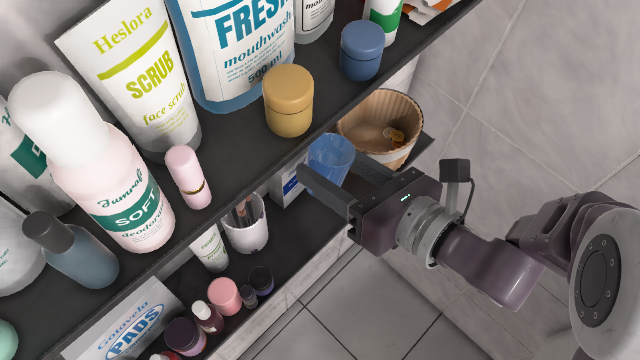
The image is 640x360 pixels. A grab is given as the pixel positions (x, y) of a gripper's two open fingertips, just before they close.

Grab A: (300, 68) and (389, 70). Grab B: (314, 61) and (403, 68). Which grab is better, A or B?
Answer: B

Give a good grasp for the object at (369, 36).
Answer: [[324, 44], [389, 83]]

